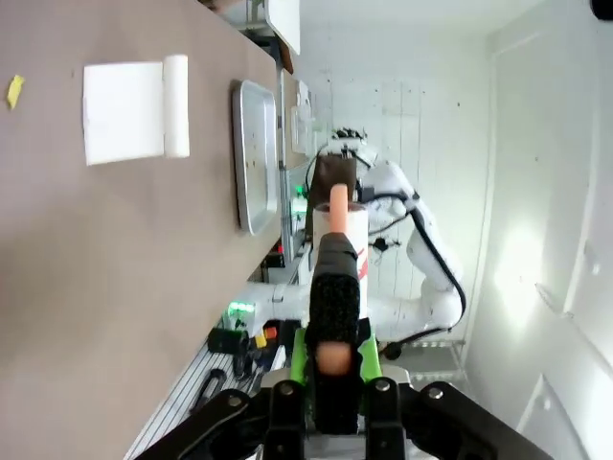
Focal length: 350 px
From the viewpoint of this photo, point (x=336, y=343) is 0.12m away.
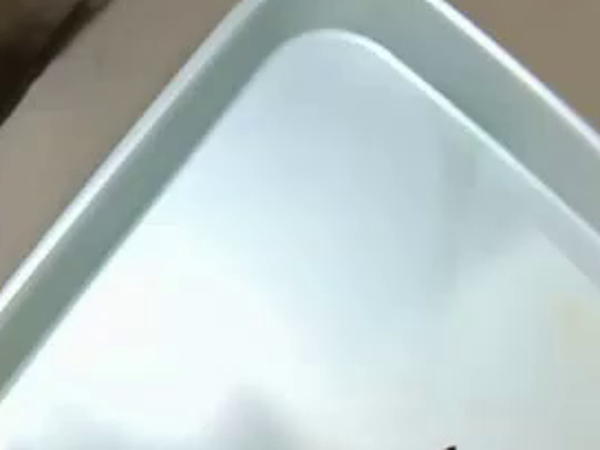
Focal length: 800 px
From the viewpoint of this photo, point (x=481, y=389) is 0.28m away.
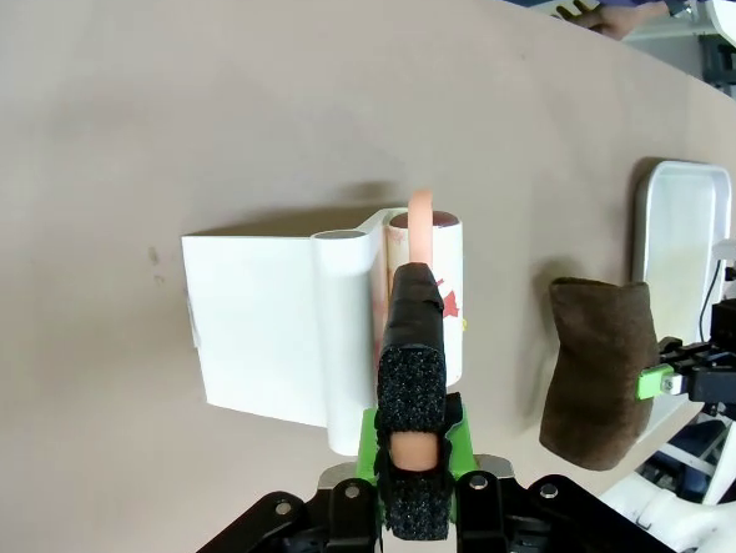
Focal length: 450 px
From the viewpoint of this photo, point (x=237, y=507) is 0.28m away.
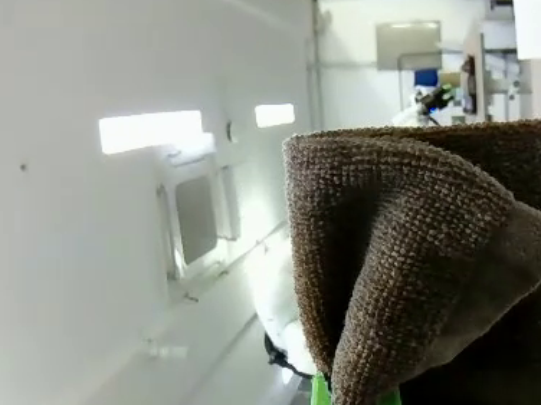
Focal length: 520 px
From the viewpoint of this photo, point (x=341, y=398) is 0.12m away.
